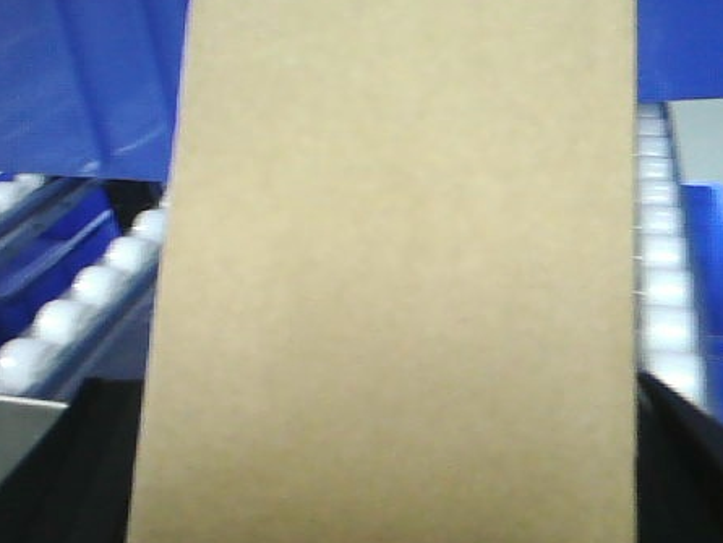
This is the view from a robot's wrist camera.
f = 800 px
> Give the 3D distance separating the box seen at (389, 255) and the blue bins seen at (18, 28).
Approximately 55.4 cm
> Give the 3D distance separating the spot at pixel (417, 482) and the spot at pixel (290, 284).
Approximately 2.4 cm
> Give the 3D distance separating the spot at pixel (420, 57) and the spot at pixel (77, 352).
Approximately 41.7 cm
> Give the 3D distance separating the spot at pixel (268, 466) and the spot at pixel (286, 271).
Approximately 2.0 cm
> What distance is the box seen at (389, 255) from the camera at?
Approximately 8.3 cm
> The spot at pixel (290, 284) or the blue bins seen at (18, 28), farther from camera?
The blue bins seen at (18, 28)
